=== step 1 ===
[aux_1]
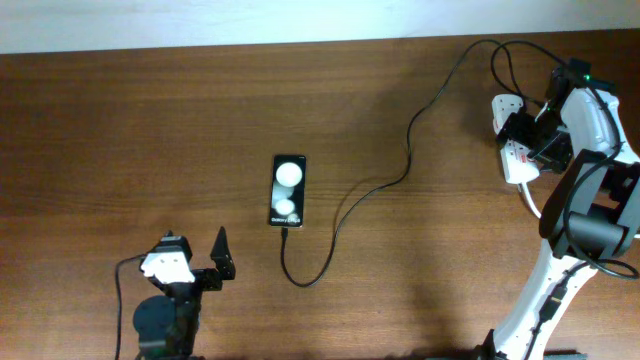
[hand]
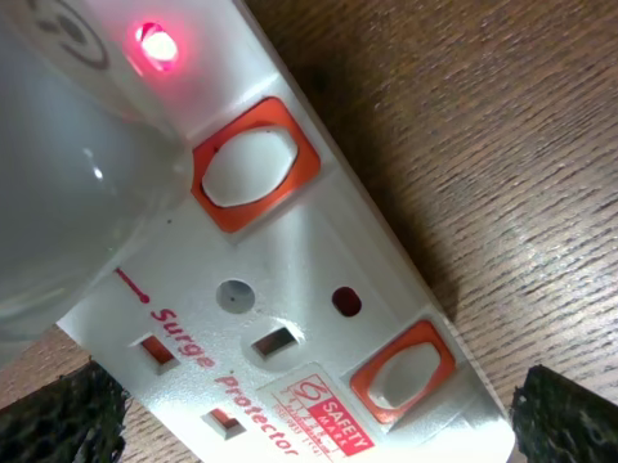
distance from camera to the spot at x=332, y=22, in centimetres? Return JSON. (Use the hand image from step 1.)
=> {"answer_cm": 8.5}
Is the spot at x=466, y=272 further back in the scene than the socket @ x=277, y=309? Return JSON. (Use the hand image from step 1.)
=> {"answer": true}
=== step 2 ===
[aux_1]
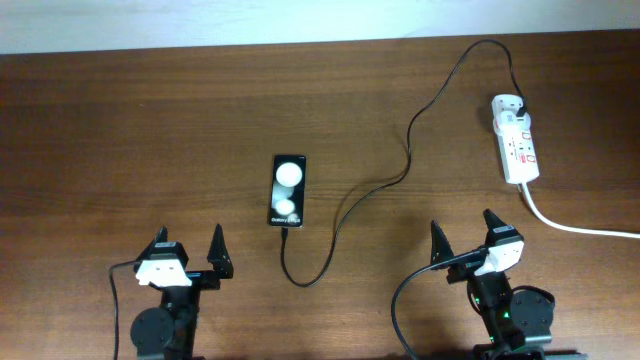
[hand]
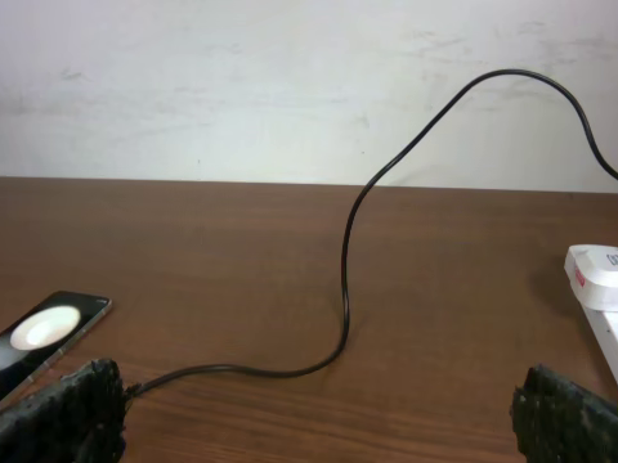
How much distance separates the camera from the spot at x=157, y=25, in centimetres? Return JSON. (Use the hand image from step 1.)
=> {"answer_cm": 6.6}
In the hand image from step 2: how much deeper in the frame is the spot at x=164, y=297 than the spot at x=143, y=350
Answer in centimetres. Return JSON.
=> {"answer_cm": 6.2}
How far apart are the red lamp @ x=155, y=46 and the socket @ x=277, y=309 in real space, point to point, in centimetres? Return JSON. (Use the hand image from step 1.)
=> {"answer_cm": 5.0}
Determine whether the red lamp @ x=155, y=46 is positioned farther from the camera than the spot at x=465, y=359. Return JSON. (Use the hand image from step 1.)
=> {"answer": false}
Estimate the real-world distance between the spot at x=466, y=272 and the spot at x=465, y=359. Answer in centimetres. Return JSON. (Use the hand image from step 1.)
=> {"answer_cm": 2.3}
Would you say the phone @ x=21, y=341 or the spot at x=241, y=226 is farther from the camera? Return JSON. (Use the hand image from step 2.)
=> {"answer": "spot at x=241, y=226"}
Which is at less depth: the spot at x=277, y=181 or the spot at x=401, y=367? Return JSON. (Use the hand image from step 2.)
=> {"answer": "spot at x=401, y=367"}
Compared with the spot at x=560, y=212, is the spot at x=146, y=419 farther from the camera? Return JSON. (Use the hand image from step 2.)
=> {"answer": false}
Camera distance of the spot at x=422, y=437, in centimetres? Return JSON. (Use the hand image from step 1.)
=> {"answer_cm": 9.2}
